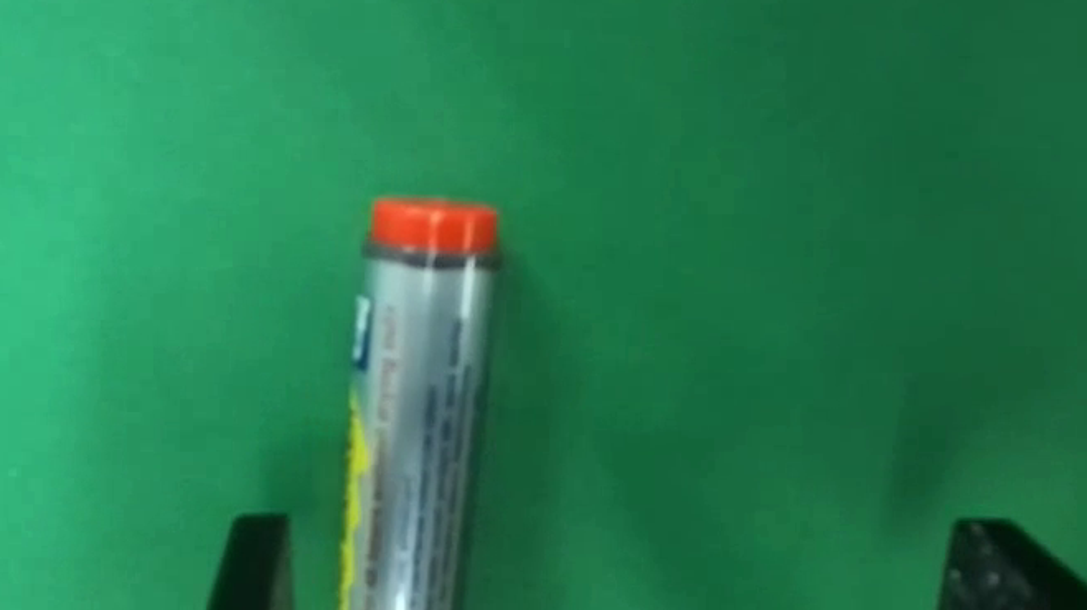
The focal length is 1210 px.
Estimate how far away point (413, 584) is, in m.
0.17
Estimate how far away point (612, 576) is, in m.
0.18
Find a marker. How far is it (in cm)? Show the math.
Position in the image: (431, 258)
Edge pixels: (348, 469), (469, 483)
Size in pixels = sqrt((469 - 348)^2 + (483 - 469)^2) = 122 px
Actual size: about 1.7 cm
Distance from the camera = focal length * actual size / size in pixels = 1210 * 1.7 / 122 = 16.9 cm
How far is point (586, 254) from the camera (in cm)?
17.2
